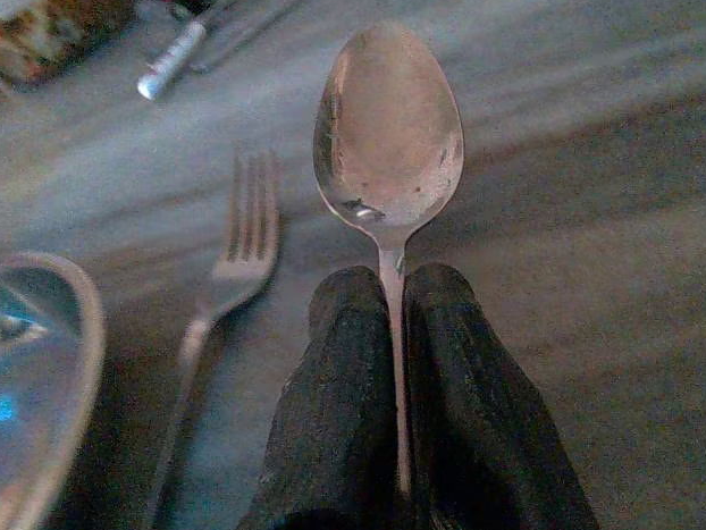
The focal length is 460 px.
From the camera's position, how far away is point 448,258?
0.13 meters

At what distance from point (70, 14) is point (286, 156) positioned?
0.33 metres

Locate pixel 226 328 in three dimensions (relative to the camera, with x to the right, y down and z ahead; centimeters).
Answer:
(-3.9, 2.0, 14.4)

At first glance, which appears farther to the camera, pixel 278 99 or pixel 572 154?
pixel 278 99

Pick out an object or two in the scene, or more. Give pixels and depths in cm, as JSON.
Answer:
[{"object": "metal spoon", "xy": [387, 129], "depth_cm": 12.5}]

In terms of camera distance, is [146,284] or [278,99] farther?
[278,99]

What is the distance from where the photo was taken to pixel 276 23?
0.31 metres

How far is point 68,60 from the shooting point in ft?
1.34

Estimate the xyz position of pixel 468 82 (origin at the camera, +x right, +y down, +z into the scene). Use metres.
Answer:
(0.047, -0.075, 0.187)

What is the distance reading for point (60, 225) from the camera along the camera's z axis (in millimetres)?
229

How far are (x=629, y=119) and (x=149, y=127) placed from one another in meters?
0.24

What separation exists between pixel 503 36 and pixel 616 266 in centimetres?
13.2

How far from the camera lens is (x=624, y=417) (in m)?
0.09

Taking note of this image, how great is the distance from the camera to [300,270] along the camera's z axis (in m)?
0.15

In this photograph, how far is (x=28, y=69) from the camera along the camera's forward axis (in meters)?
0.39

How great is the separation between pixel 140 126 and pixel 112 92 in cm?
8.7

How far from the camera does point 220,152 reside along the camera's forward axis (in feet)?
0.72

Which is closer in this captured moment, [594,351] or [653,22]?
[594,351]
